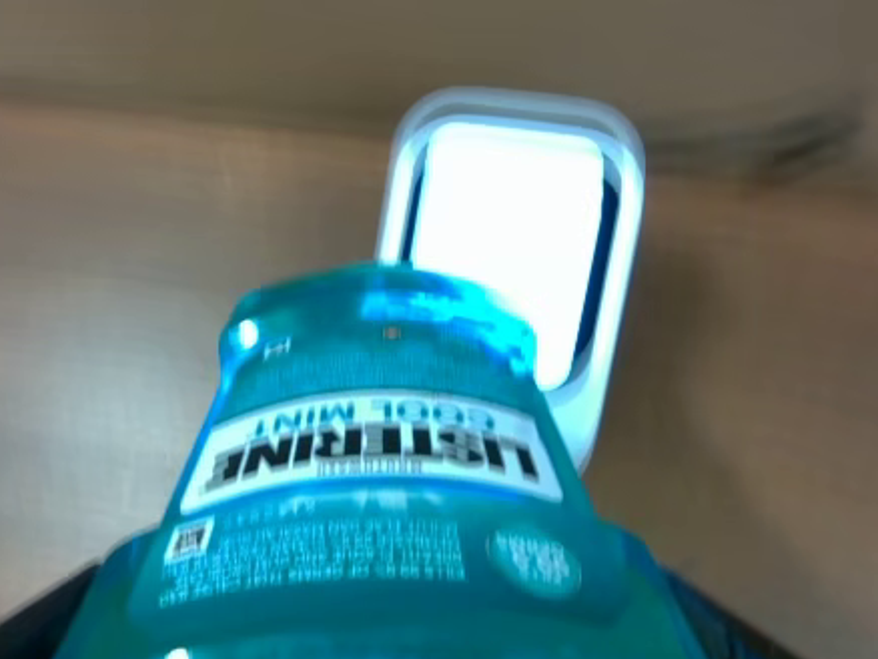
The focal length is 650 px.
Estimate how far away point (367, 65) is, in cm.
30.5
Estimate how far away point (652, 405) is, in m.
0.28
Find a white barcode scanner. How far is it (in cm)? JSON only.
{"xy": [512, 213], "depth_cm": 22.6}
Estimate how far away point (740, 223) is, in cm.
29.6
